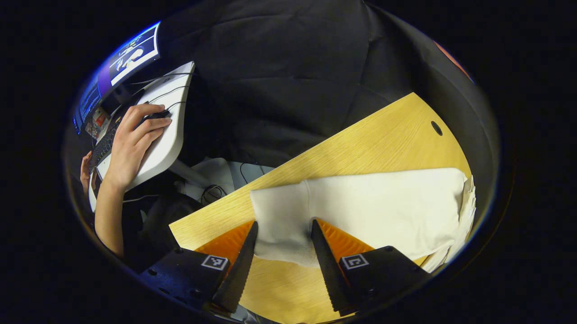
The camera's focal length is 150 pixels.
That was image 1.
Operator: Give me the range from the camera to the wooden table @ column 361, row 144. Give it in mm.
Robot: 179
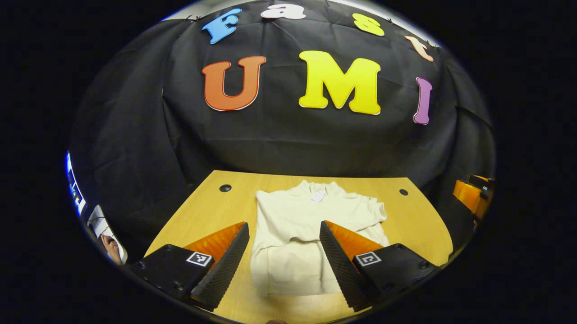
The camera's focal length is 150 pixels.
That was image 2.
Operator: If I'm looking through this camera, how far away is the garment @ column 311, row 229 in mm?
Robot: 342
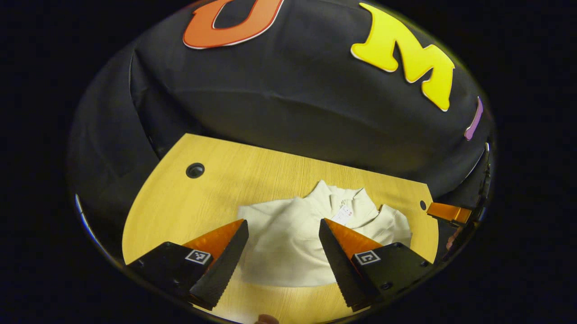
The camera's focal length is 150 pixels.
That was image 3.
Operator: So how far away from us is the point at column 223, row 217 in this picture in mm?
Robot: 279
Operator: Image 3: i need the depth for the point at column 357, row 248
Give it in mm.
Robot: 73
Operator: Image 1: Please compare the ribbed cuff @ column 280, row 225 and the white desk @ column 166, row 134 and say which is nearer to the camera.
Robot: ribbed cuff
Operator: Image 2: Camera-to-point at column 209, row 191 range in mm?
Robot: 507
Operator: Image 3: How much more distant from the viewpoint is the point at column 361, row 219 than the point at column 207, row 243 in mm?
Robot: 252
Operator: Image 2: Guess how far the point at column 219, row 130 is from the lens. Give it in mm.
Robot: 568
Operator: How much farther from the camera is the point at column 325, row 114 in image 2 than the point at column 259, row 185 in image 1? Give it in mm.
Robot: 343
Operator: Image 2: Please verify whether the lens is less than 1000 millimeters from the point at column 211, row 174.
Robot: yes
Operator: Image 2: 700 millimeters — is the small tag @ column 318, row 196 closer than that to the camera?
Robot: yes
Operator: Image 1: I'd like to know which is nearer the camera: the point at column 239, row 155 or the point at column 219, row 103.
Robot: point at column 219, row 103
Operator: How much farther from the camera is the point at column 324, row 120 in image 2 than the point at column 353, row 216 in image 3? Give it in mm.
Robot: 173
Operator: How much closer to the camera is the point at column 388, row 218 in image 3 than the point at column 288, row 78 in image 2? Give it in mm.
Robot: 117
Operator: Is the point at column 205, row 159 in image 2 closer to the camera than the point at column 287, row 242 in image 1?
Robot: no
